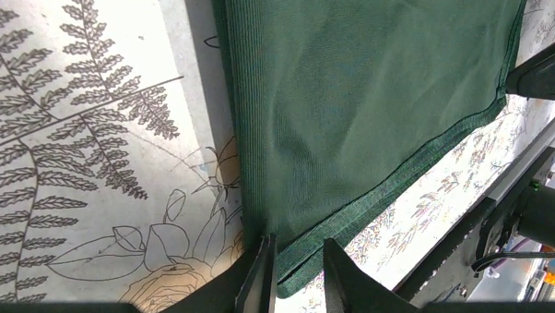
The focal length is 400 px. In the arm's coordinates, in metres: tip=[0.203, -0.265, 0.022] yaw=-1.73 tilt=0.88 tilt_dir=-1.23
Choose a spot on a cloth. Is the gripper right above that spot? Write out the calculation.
Cloth: at (372, 49)
Where the gripper would land: (278, 231)
Gap right in the image ≈ 0.055 m
Gap up in the image ≈ 0.061 m
Image right, in the arm's axes = (cos(yaw), sin(yaw)) = (cos(-1.73), sin(-1.73)) = (-0.159, -0.987)
Image up, in the arm's axes = (-sin(yaw), cos(yaw)) = (0.987, -0.159)
Move = gap right × image right + gap up × image up = 0.055 × (-0.159, -0.987) + 0.061 × (0.987, -0.159) = (0.051, -0.064) m
Target = tip + move = (0.203, -0.265) + (0.051, -0.064) = (0.254, -0.329) m
Distance to move = √(0.051² + (-0.064)²) = 0.082 m
Lined up (within 0.02 m)? 0.082 ≥ 0.02, so no
